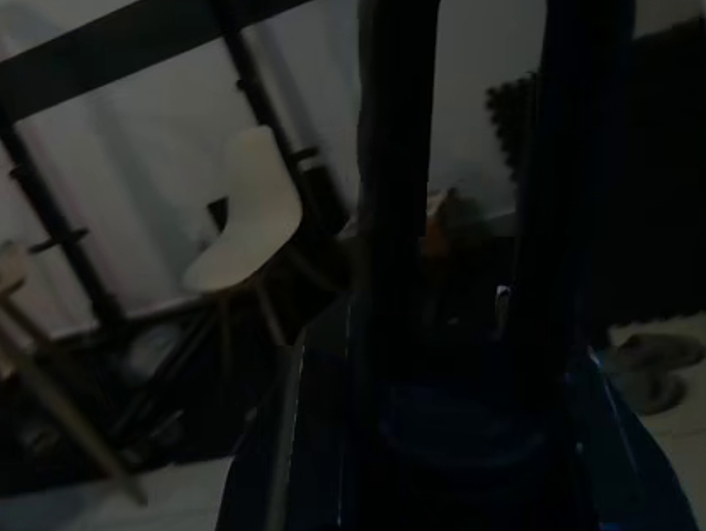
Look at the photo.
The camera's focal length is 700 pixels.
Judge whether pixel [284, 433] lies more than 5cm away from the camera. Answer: yes
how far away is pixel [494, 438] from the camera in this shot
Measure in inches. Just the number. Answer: 3
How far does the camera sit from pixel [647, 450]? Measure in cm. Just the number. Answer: 7
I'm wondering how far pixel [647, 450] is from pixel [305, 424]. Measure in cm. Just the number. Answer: 4
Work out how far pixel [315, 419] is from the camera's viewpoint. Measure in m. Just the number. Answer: 0.07
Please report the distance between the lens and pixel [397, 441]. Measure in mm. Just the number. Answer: 72
